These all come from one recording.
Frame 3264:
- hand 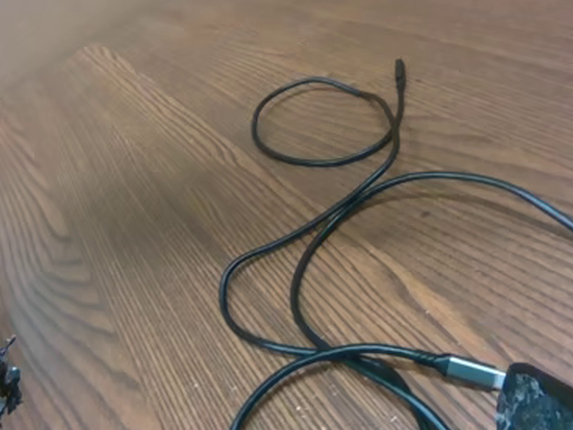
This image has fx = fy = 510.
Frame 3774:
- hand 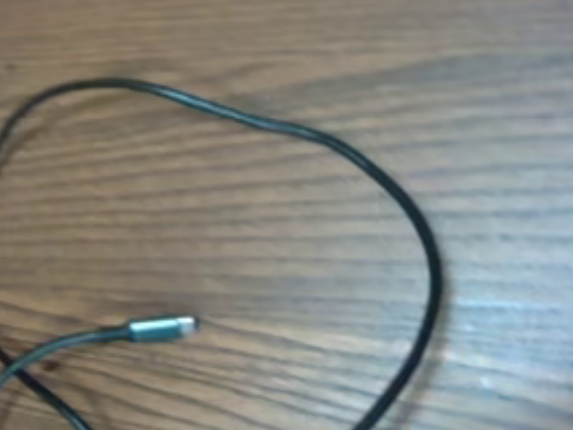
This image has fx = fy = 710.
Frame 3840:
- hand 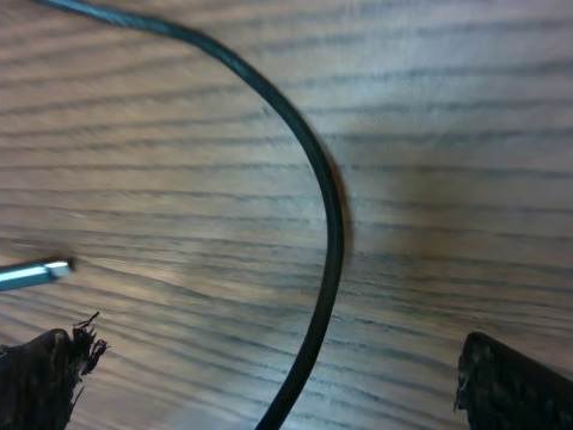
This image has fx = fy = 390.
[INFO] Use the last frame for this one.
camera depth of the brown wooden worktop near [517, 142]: 11.1 cm
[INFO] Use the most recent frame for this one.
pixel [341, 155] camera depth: 12.3 cm
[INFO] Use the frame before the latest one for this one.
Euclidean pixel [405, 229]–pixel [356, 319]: 4.2 cm
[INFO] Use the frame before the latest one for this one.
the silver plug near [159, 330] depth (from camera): 31.3 cm
